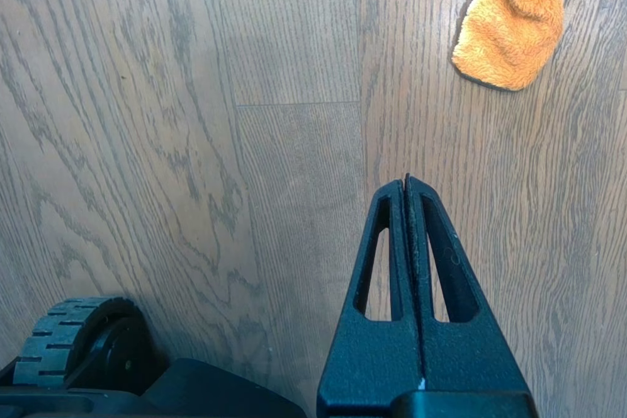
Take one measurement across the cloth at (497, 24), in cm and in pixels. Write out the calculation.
Physical size: about 8.3 cm
Opposite edges: (466, 14), (556, 43)
Size in the image = sqrt((556 - 466)^2 + (43 - 14)^2) = 95 px
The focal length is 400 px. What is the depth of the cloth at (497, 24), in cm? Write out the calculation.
Distance from the camera = focal length * physical size / size in the image = 400 * 8.3 / 95 = 34.9 cm
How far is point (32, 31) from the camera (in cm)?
38.4
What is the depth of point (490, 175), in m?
0.43
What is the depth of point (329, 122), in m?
0.41
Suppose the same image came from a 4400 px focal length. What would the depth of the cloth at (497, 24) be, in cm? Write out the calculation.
Distance from the camera = focal length * physical size / size in the image = 4400 * 8.3 / 95 = 384.4 cm
